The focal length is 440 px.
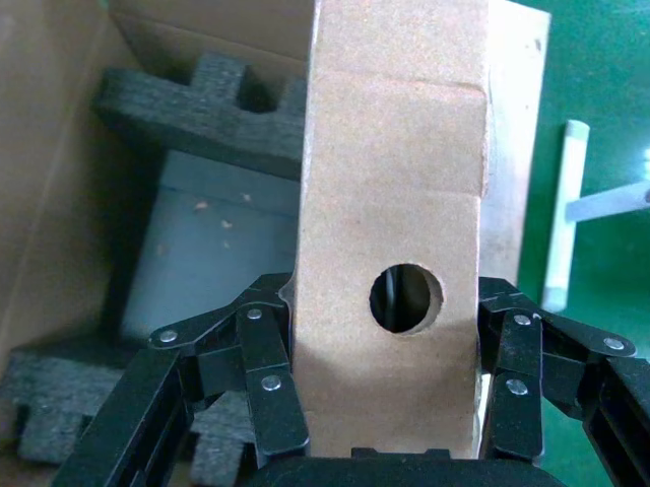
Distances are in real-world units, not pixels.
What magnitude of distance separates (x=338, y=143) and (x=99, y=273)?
435 millimetres

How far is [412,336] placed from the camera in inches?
4.68

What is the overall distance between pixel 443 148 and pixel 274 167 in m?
0.36

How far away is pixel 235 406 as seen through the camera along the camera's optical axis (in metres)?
0.36

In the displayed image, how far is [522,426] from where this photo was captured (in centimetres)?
7.9

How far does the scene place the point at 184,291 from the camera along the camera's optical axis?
48.7 cm

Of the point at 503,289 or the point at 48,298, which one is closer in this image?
the point at 503,289

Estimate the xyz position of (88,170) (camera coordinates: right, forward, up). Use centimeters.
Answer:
(-21.5, 41.8, 6.6)

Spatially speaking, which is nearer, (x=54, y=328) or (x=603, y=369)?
(x=603, y=369)

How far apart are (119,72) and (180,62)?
2.59 inches

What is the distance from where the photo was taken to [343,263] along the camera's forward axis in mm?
117

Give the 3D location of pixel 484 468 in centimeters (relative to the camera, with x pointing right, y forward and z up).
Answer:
(2.5, 6.8, -3.6)

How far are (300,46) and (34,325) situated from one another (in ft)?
1.10

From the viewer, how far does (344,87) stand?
11.8cm

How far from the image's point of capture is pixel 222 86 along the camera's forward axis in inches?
16.56

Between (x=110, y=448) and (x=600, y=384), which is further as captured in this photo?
(x=600, y=384)

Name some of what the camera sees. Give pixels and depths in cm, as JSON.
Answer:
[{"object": "box", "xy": [391, 193], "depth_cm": 11.8}, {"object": "foam", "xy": [194, 112], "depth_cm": 41.2}]

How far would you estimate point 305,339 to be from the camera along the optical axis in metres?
0.12
